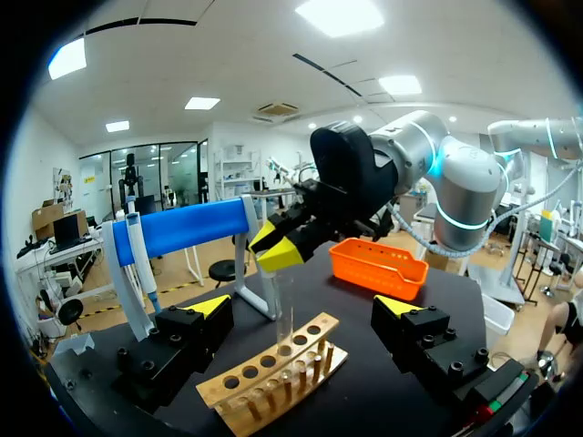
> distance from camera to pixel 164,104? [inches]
94.4 inches.
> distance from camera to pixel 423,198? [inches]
135.6 inches.
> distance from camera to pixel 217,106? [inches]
123.7 inches.
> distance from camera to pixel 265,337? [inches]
13.8 inches.
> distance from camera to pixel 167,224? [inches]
10.4 inches.
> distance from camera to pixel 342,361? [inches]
11.0 inches.
